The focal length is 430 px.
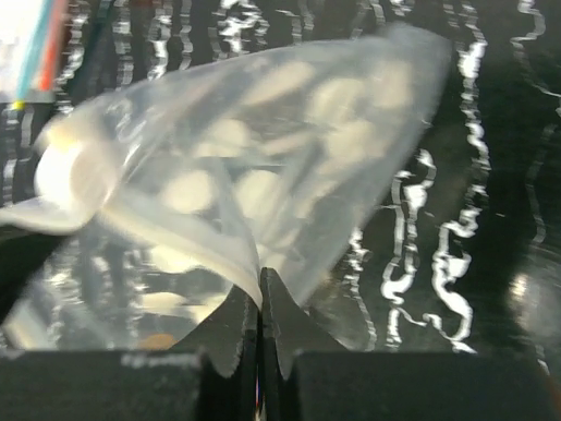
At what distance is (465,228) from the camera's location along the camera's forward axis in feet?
1.065

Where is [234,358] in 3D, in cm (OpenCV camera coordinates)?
(-0.8, 2.6, 7.3)

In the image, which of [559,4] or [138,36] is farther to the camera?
[138,36]

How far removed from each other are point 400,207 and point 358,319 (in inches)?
3.86

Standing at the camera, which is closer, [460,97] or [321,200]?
[460,97]

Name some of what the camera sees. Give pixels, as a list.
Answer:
- bag (271, 175)

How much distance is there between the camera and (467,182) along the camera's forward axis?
12.86 inches

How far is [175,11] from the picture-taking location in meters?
0.479

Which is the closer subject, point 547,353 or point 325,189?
point 547,353

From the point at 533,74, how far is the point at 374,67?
0.118 metres

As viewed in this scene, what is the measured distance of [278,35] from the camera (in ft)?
1.360

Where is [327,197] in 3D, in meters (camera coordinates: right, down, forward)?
(0.041, -0.011, 0.377)

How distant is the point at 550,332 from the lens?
11.60 inches

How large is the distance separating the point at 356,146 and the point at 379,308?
0.136 metres

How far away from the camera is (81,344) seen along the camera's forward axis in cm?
48.8

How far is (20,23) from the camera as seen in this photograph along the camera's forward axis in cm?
56.9

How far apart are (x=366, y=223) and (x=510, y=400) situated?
33.3cm

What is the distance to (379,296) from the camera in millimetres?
349
